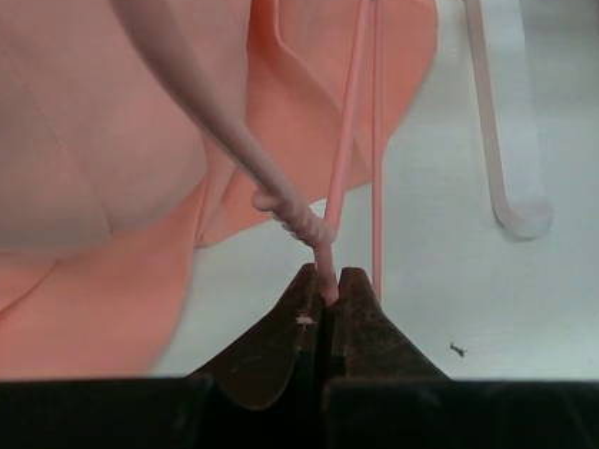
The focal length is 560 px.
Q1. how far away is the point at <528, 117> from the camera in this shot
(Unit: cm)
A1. 34.3 centimeters.

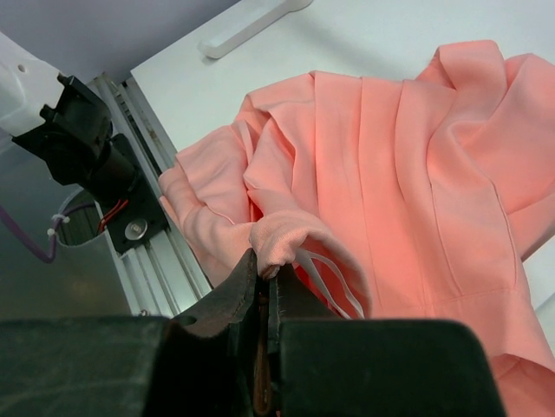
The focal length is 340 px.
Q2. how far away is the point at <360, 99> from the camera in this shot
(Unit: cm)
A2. 37.6 centimeters.

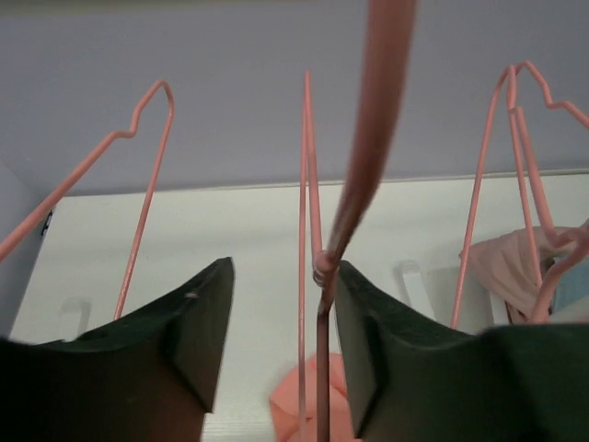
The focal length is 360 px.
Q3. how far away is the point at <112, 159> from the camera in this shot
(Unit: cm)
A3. 60.6 centimeters.

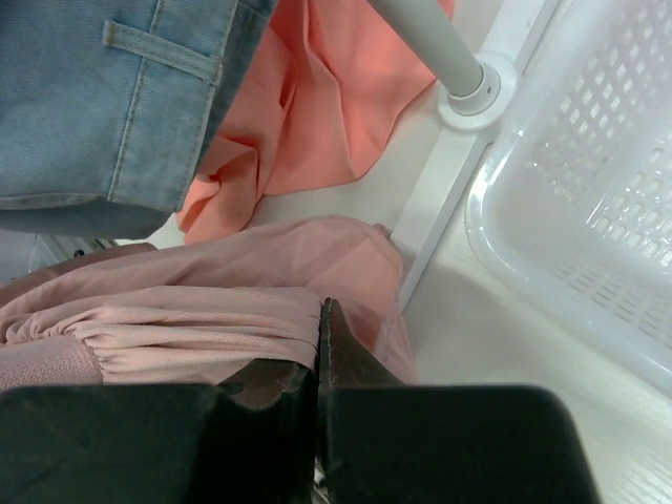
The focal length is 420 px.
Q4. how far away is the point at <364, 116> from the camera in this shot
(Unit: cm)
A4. 35.5 centimeters.

